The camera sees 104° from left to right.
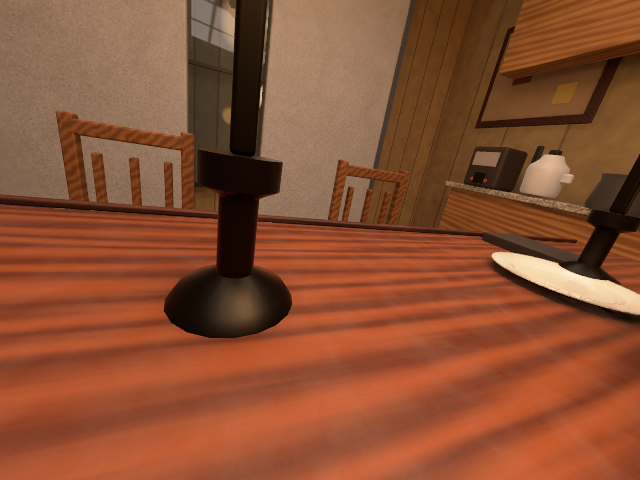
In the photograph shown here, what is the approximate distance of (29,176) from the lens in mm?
2136

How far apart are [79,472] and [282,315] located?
16.9cm

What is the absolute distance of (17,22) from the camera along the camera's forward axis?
1817 mm

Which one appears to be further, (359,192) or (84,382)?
(359,192)

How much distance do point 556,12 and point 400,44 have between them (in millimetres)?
1289

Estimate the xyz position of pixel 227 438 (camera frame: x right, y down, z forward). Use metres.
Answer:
(-0.057, 0.122, 0.153)

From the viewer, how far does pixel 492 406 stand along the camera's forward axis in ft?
0.680

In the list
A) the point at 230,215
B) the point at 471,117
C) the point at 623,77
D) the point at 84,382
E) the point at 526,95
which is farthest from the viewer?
the point at 471,117

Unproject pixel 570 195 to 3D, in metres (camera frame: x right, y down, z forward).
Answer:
(2.160, -0.384, 2.142)

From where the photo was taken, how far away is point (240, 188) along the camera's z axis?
21.5 cm

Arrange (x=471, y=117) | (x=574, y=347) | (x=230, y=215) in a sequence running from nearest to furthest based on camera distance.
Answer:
(x=230, y=215) → (x=574, y=347) → (x=471, y=117)

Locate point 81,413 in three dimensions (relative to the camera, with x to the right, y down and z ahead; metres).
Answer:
(-0.147, 0.107, 0.153)

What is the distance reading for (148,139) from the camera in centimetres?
106.0

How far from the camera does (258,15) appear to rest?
19.9 centimetres

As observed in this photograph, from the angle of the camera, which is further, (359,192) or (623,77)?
(359,192)

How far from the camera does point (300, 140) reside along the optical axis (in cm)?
274.0

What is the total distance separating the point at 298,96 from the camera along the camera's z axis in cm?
257.9

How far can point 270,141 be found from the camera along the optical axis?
8.683 feet

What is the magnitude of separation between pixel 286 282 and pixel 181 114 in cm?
264.0

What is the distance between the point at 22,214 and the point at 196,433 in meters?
0.517

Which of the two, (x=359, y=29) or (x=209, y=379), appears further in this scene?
(x=359, y=29)

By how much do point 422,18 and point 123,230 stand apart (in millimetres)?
3926

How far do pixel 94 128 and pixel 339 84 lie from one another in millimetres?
2350
